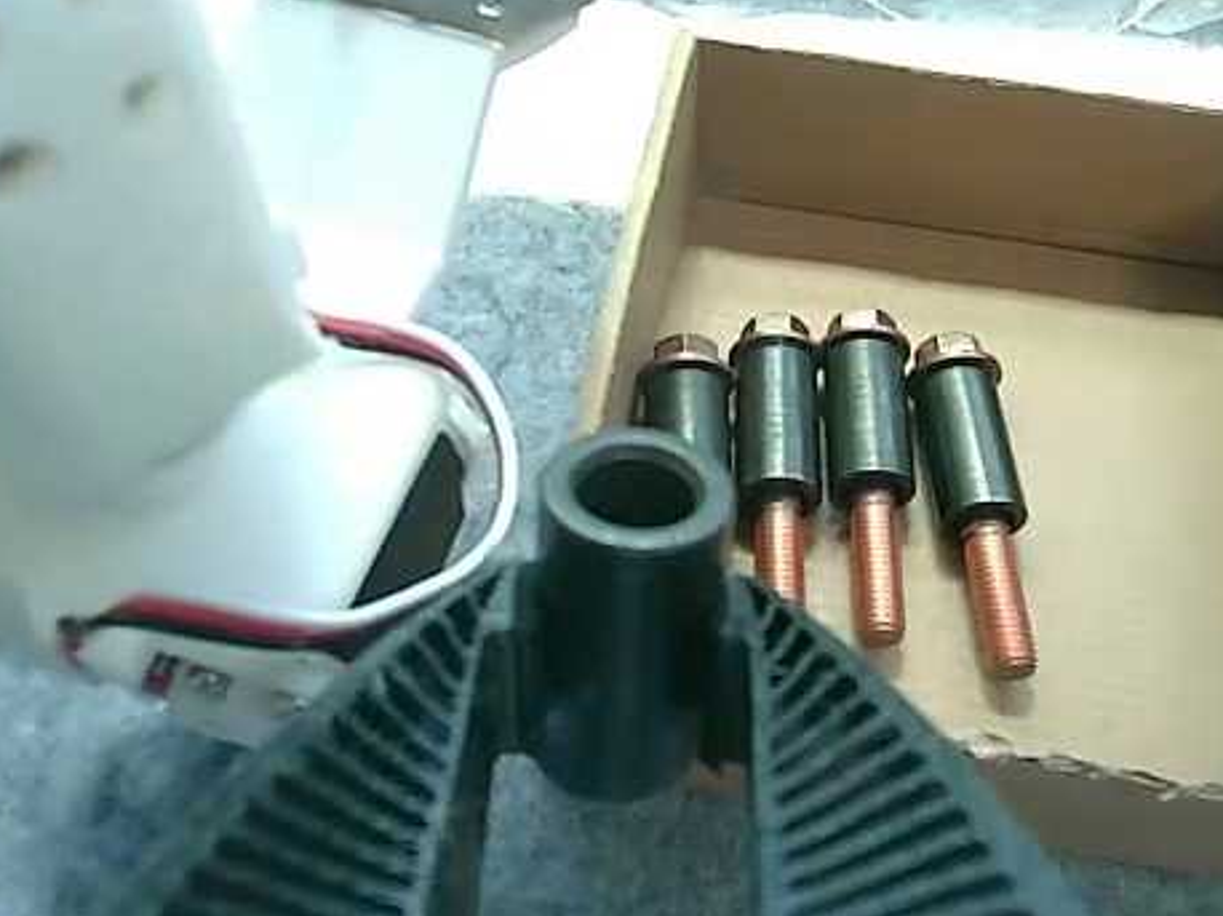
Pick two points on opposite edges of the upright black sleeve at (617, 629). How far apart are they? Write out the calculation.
True size ~ 3.7 cm
Opposite edges: (595, 798), (644, 430)
Apparent size = sqrt((644 - 595)**2 + (798 - 430)**2) = 371 px
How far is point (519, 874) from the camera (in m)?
0.21
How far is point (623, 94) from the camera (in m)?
0.33
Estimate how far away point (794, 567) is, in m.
0.23
